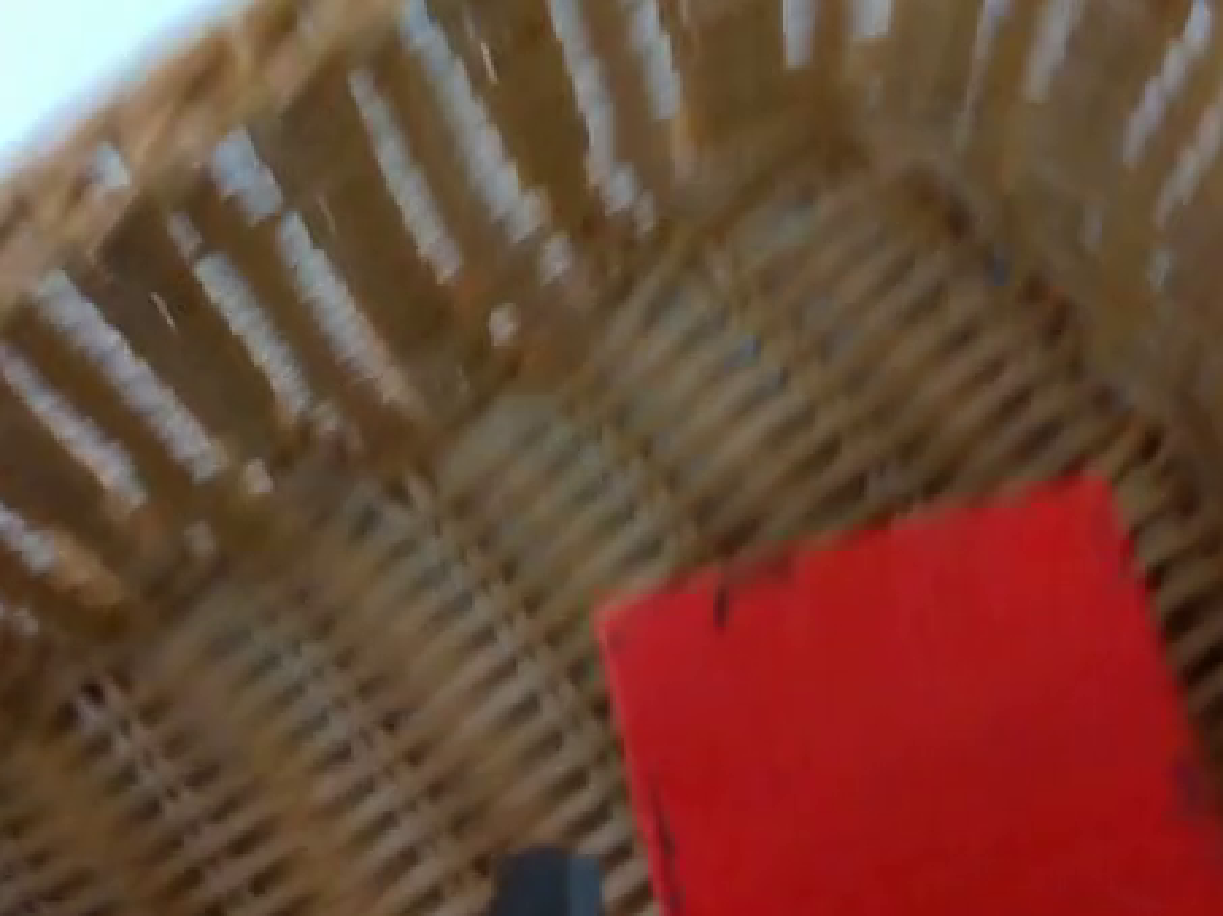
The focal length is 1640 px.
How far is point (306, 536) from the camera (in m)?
0.220
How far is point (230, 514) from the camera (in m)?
0.218
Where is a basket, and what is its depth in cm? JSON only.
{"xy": [689, 193], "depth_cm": 21.5}
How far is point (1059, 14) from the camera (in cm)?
19.3
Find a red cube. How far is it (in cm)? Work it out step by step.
Pixel: (940, 855)
Edge pixels: (652, 869), (1193, 739)
Apparent size = sqrt((1193 - 652)^2 + (869 - 739)^2) = 556 px
Physical size: about 5.0 cm
Distance from the camera = focal length * physical size / apparent size = 1640 * 5.0 / 556 = 14.7 cm
